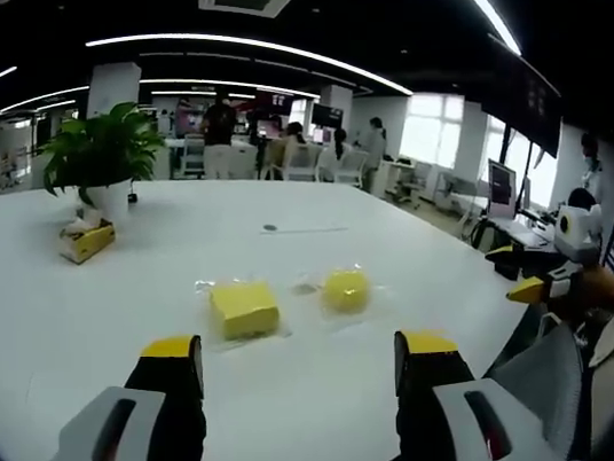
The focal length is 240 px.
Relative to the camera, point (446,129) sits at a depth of 448.1 centimeters.
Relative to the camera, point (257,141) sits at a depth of 347.7 centimeters.
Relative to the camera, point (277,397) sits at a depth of 23.1 centimeters.
